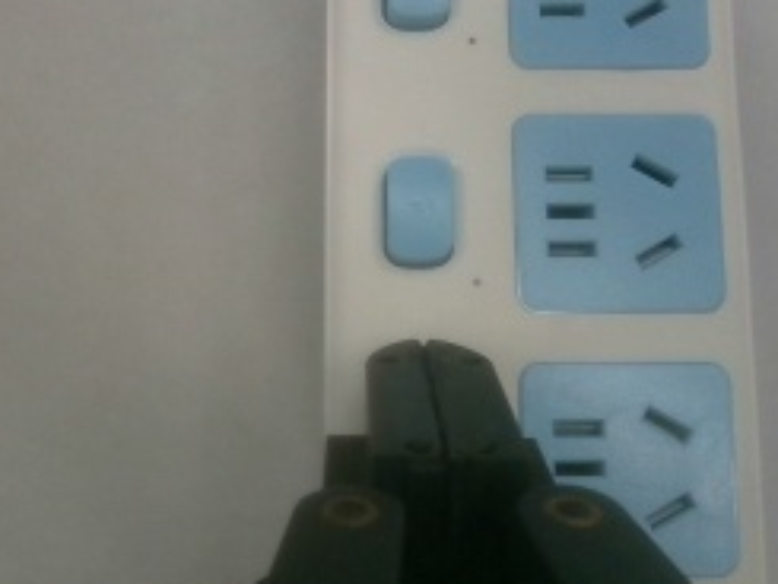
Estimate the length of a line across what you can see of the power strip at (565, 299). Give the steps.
Real span ≈ 6.9 cm
Endpoints: (328, 299), (747, 299)
Apparent span = 747 - 328 = 419 px
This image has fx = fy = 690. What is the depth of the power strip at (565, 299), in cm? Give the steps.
Depth = focal length · real span / apparent span = 690 · 6.9 / 419 = 11.4 cm
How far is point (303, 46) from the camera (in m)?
0.149
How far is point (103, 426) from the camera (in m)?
0.140
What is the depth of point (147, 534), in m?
0.137
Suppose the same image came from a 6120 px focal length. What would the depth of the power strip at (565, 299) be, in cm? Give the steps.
Depth = focal length · real span / apparent span = 6120 · 6.9 / 419 = 100.8 cm
